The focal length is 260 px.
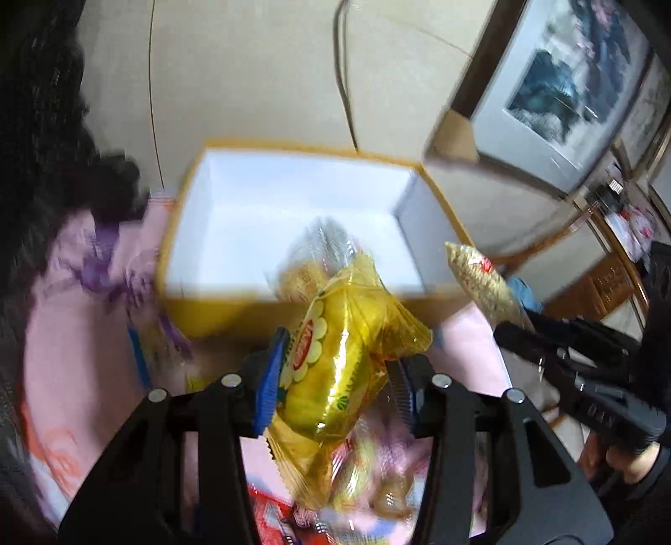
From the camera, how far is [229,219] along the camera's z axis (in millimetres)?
365

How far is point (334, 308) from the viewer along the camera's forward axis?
0.352 feet

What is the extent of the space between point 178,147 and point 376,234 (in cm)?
35.8

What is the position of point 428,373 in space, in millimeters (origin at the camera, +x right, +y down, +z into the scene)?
(33, 38, 82)

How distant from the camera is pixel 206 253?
32.2 cm

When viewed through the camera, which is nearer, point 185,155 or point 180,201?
point 180,201

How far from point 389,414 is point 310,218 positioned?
1.003ft

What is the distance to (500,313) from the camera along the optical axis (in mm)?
162

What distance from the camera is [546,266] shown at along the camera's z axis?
2.688 ft

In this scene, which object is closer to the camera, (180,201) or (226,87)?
(180,201)

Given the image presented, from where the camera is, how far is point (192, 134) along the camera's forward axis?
1.035ft

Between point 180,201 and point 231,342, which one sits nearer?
point 180,201

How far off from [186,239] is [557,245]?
3.886 ft

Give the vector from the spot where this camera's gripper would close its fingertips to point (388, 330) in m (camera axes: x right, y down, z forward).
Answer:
(0.023, -0.007, -0.022)

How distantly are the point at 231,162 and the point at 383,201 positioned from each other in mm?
253

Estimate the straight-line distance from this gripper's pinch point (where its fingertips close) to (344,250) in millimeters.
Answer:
208

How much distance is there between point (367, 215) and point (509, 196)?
0.487 meters

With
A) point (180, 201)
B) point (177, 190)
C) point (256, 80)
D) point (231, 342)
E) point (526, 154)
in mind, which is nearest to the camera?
point (180, 201)

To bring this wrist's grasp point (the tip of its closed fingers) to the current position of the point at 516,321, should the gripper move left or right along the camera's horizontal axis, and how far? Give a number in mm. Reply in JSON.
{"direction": "right", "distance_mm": 126}

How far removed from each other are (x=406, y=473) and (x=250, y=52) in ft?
1.822

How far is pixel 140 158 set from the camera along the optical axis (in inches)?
12.24

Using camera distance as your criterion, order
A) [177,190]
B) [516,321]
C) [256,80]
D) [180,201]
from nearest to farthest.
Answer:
[516,321] → [180,201] → [256,80] → [177,190]

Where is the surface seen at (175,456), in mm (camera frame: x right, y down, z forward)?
(-45, 54, 48)

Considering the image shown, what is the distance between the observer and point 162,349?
0.726ft

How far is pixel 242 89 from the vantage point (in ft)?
0.927

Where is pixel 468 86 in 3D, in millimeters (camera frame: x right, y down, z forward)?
(216, -294, 302)

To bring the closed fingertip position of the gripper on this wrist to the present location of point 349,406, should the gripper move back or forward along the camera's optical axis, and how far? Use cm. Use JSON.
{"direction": "back", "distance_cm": 3.7}
